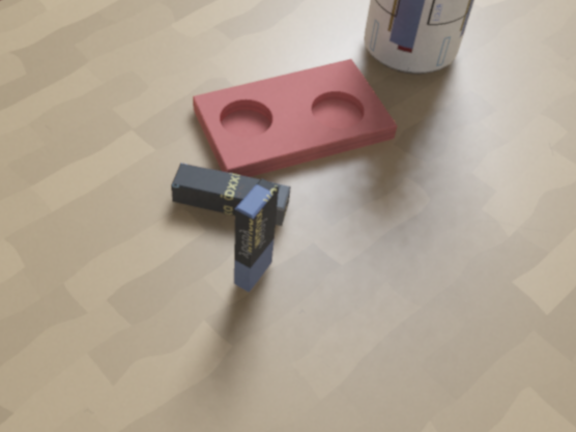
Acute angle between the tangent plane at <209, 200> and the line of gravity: 0°
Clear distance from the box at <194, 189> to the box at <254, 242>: 1.9 cm
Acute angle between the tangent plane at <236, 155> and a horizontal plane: 0°
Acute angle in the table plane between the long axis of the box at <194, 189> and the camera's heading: 82°
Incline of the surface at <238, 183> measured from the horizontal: 0°
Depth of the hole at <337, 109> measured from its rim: 0.6 cm
